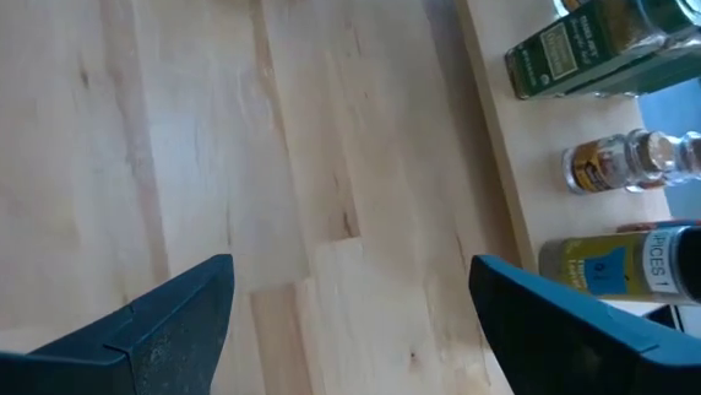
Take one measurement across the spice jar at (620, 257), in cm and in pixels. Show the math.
Actual size ≈ 3.9 cm
Edge pixels: (620, 234), (620, 298)
Size in the image = 298 − 234 = 64 px
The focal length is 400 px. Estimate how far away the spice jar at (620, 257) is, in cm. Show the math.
Distance = focal length × actual size / size in the image = 400 × 3.9 / 64 = 24.4 cm
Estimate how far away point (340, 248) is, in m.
0.277
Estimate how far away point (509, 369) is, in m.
0.088
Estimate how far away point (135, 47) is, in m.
0.244
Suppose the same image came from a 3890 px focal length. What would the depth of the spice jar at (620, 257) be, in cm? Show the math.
Distance = focal length × actual size / size in the image = 3890 × 3.9 / 64 = 237.0 cm
